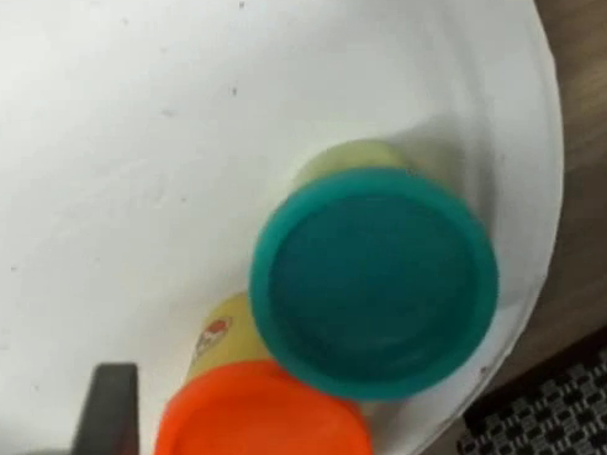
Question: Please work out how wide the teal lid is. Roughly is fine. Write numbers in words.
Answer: forty-nine millimetres

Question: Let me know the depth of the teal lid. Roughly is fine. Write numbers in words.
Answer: one hundred eighty-seven millimetres

